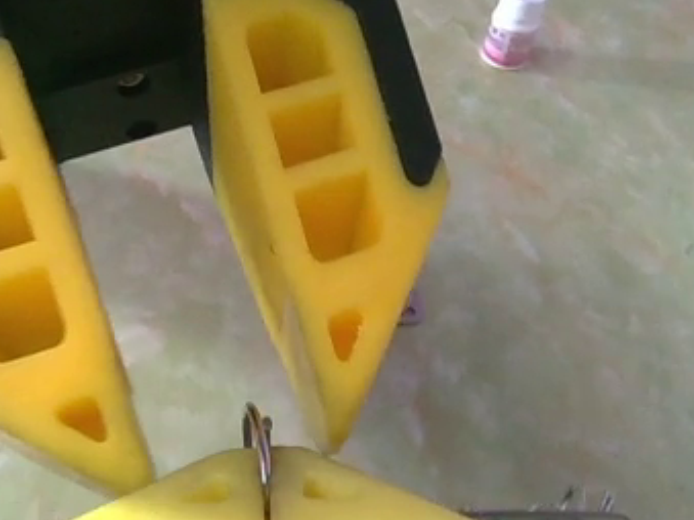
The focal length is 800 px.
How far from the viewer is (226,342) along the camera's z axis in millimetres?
358

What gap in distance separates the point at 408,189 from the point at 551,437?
0.887ft

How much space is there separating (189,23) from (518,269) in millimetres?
306

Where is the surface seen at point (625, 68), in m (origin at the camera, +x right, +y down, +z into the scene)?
(0.179, -0.124, 0.528)

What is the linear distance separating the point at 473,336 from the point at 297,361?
27.6cm

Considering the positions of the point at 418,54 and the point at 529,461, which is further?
the point at 418,54

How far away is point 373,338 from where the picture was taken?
106 millimetres

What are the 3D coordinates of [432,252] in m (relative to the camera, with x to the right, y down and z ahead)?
(0.042, -0.004, 0.408)

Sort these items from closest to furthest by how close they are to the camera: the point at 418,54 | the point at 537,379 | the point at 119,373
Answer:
the point at 119,373 < the point at 537,379 < the point at 418,54

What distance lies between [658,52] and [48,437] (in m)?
0.536

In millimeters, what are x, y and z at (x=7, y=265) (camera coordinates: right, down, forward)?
(-42, 1, 94)

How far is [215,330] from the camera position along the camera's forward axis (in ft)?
1.185

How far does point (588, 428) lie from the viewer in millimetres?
359

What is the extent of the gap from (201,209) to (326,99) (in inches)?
12.05

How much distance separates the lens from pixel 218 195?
0.152m

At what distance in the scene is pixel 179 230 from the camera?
1.292 ft

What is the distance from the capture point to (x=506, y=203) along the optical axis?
1.436 ft

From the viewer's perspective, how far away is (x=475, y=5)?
556mm

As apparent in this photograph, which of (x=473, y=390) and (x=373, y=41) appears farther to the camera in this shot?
(x=473, y=390)

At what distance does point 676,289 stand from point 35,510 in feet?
1.024

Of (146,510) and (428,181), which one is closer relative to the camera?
(146,510)

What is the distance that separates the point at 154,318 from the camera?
0.361 meters

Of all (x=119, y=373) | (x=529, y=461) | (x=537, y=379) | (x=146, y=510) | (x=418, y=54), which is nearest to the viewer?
(x=146, y=510)
